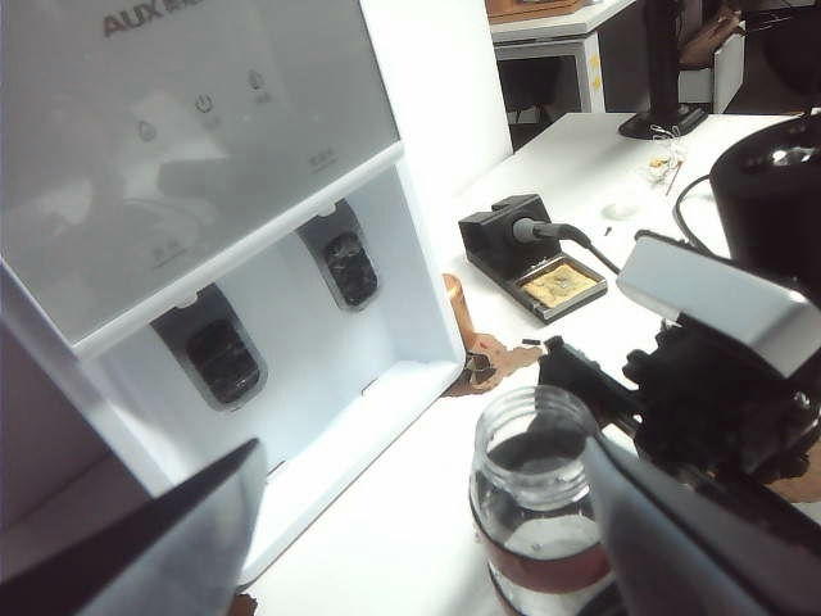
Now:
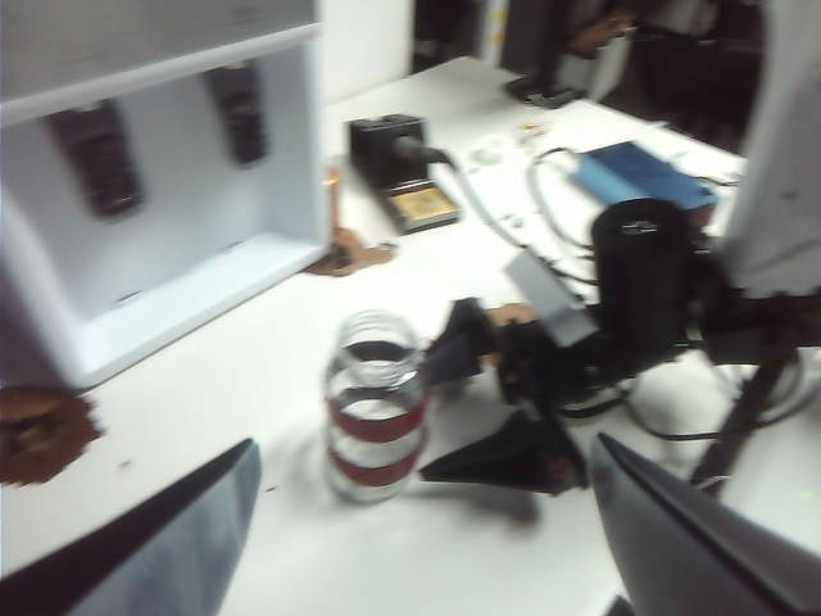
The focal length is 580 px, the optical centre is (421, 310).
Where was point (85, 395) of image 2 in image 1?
[249, 591]
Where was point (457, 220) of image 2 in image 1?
[602, 293]
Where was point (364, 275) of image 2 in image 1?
[511, 382]
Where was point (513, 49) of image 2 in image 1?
[615, 90]
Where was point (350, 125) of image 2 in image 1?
[462, 224]
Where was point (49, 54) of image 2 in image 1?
[131, 267]
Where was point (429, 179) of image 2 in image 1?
[559, 255]
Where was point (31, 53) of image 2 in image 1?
[113, 272]
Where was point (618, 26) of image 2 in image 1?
[731, 23]
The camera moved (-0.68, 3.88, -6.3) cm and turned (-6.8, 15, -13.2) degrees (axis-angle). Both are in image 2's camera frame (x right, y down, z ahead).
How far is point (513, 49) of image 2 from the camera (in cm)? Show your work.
Same point in image 1: (615, 90)
Lens distortion: small
With the camera's turn undone = (615, 90) rotated by (6.8, -15, 13.2) degrees = (514, 58)
Parallax in y = 58 − 49 = 9 px, too small to triangulate
Estimated depth ≈ 145.2 cm
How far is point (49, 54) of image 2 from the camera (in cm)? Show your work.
Same point in image 1: (131, 267)
Lens distortion: small
With the camera's turn undone = (131, 267) rotated by (6.8, -15, 13.2) degrees = (-71, 81)
Parallax in x = -71 − 49 = -120 px
Pixels from centre = -71 − 421 = -492 px
Depth = (focal length × move right − pixels from centre × move ahead) ÷ parallax = (580 × (-0.68) − (-492) × (-6.3)) ÷ (-120) = (-394.4 − 3099.6) ÷ (-120) = -3494 ÷ (-120) = 29.1 cm
